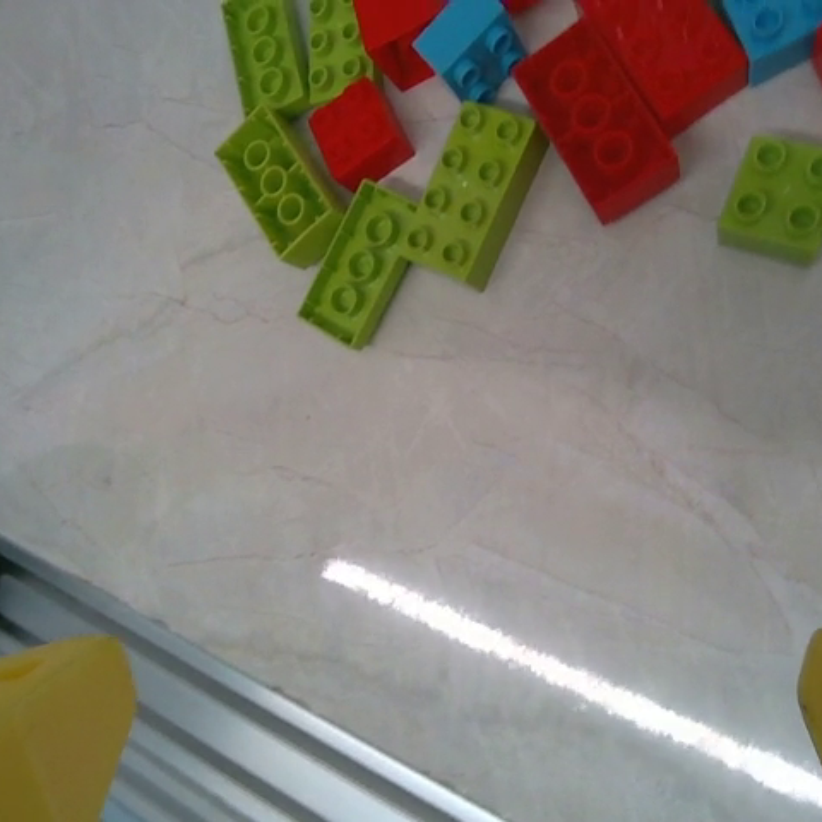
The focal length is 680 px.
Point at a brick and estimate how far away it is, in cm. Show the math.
Location: (595, 119)
Endpoints: (546, 45), (646, 199)
Size in the image = √((646 − 546)² + (199 − 45)²) = 184 px
Actual size ≈ 6.6 cm
Distance from the camera = focal length × actual size ÷ size in the image = 680 × 6.6 ÷ 184 = 24.4 cm
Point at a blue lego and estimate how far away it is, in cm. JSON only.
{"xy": [470, 43], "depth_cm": 24.1}
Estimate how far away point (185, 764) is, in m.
0.311
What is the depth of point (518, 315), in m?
0.261
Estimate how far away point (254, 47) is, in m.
0.302
